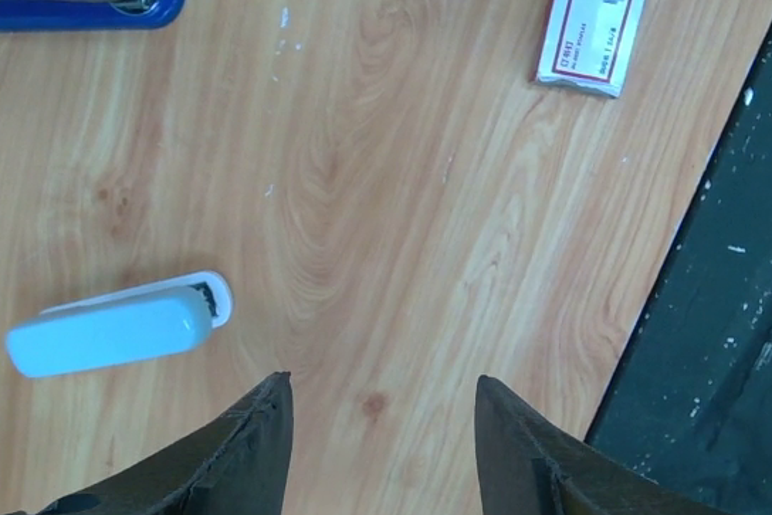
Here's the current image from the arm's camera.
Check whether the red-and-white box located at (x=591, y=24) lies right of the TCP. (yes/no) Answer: Yes.
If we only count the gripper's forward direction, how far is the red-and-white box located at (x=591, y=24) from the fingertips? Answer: Approx. 185 mm.
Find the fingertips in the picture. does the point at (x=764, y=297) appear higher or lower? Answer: Higher.
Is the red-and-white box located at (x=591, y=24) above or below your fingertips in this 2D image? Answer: Above.
